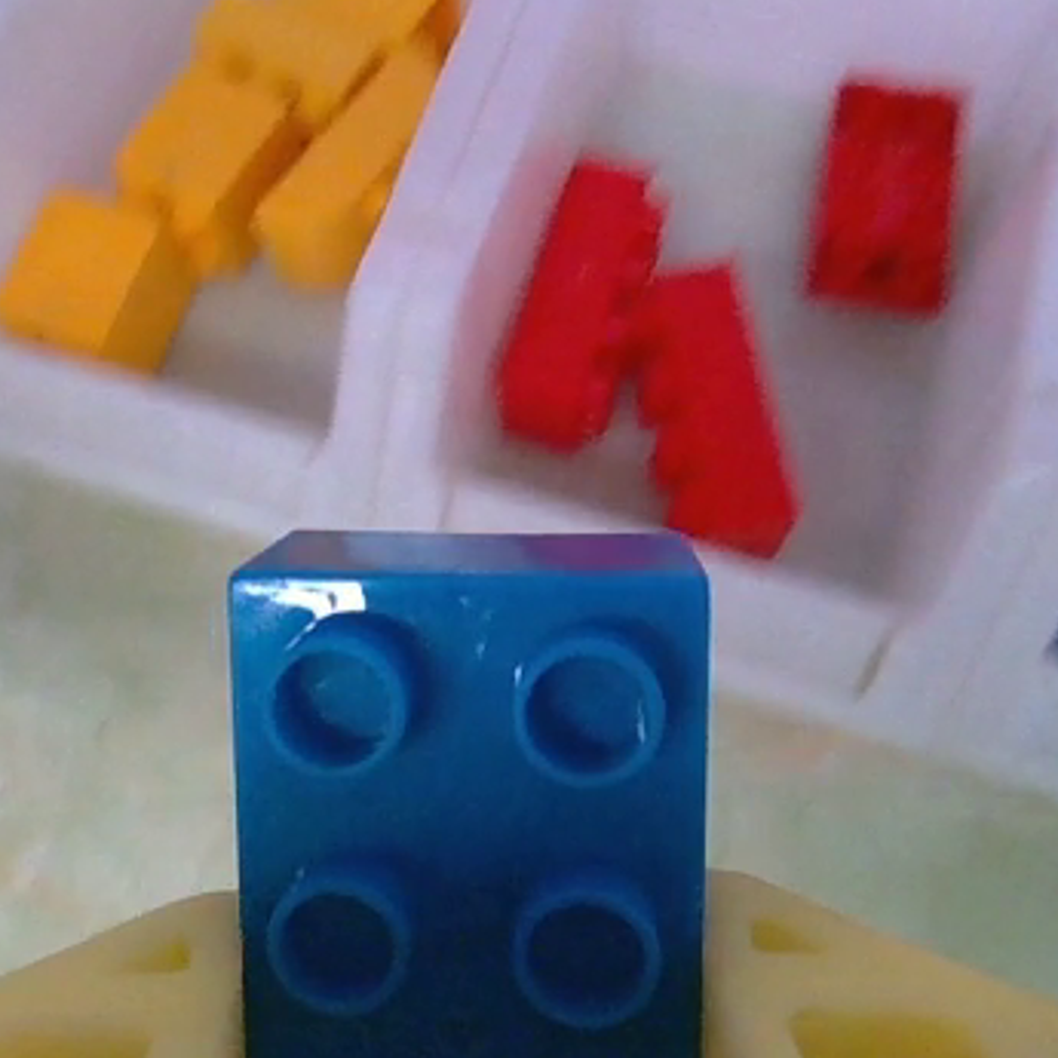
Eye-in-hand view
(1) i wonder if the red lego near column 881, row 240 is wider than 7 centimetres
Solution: no
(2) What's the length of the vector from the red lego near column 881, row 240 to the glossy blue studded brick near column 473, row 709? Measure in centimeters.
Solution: ~24.5 centimetres
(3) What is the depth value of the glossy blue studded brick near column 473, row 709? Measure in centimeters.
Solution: ~7.6 centimetres
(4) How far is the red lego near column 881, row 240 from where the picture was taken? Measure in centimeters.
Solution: ~28.6 centimetres
